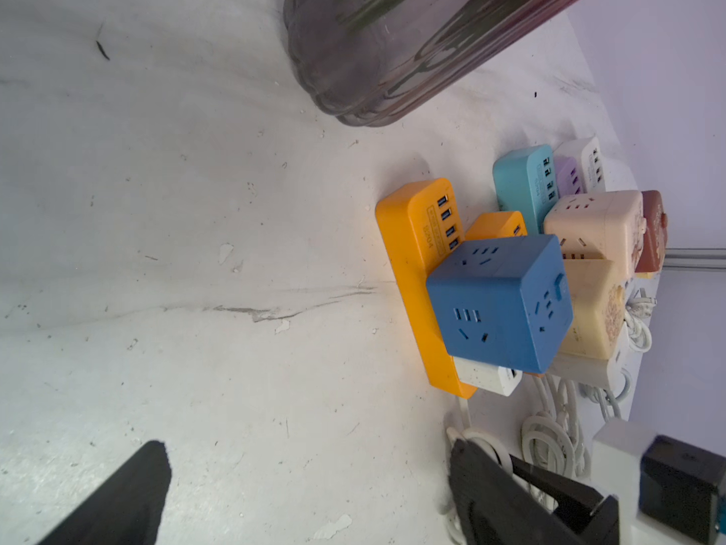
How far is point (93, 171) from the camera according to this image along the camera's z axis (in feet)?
0.436

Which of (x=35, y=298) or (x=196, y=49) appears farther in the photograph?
(x=196, y=49)

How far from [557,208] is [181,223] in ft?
1.042

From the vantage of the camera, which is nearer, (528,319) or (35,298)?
(35,298)

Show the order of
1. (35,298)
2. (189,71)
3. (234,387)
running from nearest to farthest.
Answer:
1. (35,298)
2. (189,71)
3. (234,387)

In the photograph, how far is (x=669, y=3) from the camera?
1.390ft

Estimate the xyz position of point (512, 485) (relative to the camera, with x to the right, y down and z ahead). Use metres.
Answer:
(0.034, 0.046, 0.083)

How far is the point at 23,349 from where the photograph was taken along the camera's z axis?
0.394 feet

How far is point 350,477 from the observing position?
9.39 inches

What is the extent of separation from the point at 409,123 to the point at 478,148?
0.289ft

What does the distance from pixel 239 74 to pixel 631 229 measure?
1.019 ft

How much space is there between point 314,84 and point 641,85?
0.520 meters

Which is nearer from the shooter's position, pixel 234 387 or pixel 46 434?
pixel 46 434

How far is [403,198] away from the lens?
0.765ft

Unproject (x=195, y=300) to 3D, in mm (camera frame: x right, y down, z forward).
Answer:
(-87, 14, 164)

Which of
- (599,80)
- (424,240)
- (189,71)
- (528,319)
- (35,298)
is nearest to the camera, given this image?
(35,298)

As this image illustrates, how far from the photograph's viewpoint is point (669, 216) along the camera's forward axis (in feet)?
2.265

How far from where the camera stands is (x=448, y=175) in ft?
0.956

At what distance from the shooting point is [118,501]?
65 millimetres

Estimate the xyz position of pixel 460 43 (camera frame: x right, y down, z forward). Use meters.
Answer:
(0.043, -0.097, 0.159)

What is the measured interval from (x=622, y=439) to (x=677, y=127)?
52.5cm

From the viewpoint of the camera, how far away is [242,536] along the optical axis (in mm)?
188

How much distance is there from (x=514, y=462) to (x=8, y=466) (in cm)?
32.9
